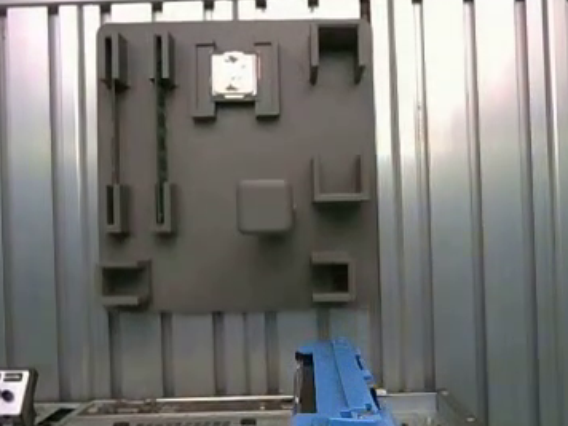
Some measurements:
Query: I need to know which of pixel (136,55) and pixel (276,198) is farther from the camera.
Result: pixel (136,55)
Query: how far is pixel (5,149) from pixel (439,179) in real life
(in centimeters)
Result: 33.4 centimetres
Query: how far away is pixel (236,244) from the camera in this shot
(in centimeters)
Result: 47.5 centimetres
